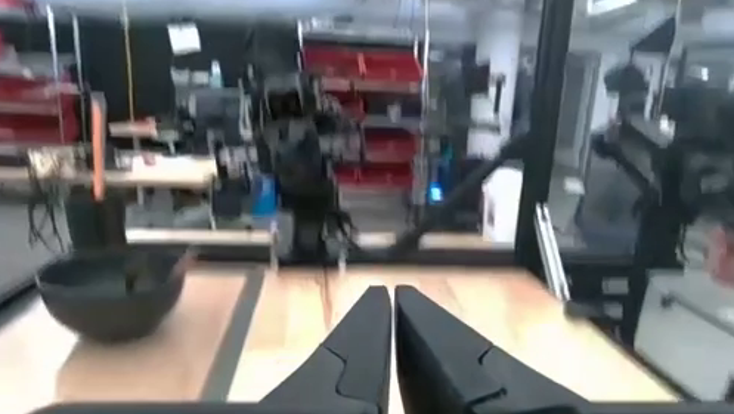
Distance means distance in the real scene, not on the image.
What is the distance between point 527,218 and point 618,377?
0.347 meters

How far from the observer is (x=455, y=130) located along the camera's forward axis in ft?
13.174

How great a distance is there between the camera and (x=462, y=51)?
3931 mm

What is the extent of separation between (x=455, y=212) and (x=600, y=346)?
0.342m

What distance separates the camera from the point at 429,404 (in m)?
0.076

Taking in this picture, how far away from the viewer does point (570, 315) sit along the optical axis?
0.624 m

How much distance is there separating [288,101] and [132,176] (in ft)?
5.392

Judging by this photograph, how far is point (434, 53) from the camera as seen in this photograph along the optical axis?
3.921 meters

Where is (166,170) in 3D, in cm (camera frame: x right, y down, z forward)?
(-89.8, -16.1, 211.0)

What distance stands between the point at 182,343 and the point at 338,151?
0.285 meters

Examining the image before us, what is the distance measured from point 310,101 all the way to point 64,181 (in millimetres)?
1783

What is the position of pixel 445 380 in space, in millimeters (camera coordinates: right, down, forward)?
(11, 24, 66)

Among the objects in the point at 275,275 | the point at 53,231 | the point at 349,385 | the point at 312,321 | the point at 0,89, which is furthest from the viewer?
the point at 0,89

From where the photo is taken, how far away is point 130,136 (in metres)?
3.532

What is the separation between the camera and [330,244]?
0.770 m

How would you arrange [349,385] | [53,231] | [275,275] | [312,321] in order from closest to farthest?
[349,385] → [312,321] → [275,275] → [53,231]

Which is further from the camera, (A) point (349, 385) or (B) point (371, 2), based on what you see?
(B) point (371, 2)

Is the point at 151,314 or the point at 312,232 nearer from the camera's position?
the point at 151,314

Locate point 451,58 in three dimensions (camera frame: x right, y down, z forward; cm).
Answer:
(67.5, -119.3, 393.3)

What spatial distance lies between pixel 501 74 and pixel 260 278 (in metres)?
3.708

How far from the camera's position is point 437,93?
396.3 cm

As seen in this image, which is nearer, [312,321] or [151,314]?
[151,314]

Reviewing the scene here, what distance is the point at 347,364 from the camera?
2.67 inches
